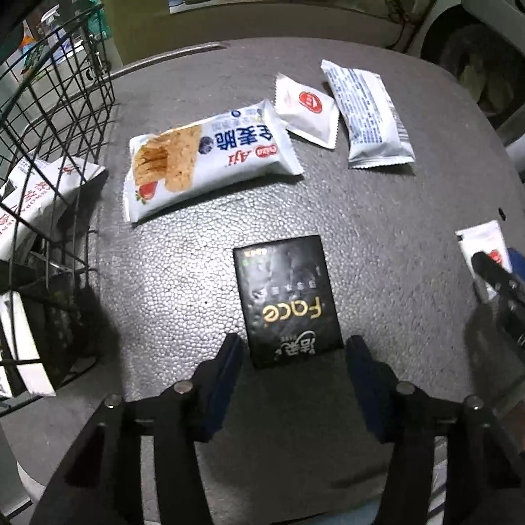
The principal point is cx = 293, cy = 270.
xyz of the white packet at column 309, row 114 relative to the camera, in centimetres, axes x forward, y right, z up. 15.5, 1.1, 11.7
